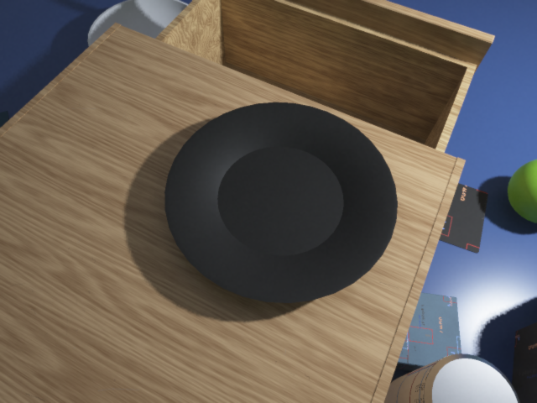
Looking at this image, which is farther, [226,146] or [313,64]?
[313,64]

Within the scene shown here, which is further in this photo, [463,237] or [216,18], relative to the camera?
[216,18]

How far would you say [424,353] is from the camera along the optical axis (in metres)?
0.383

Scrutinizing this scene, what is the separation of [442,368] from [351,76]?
1.142 feet

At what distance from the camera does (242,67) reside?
1.936ft

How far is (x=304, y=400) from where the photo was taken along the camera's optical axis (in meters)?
0.238

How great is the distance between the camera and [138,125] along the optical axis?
33.4 centimetres

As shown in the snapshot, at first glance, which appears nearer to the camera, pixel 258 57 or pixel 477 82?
pixel 258 57

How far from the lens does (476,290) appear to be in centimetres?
44.7

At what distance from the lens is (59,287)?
10.50 inches

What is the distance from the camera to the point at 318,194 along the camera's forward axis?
302mm

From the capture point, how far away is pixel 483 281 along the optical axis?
1.483ft

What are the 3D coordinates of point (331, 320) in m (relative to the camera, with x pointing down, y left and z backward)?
(0.074, -0.039, -0.261)

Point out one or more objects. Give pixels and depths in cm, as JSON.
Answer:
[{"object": "plate", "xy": [280, 202], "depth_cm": 29.7}]

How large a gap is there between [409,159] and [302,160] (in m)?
0.085

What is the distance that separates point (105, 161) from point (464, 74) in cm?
35.8

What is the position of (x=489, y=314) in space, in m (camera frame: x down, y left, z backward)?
(0.117, -0.230, -0.434)

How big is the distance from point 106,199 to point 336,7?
324mm
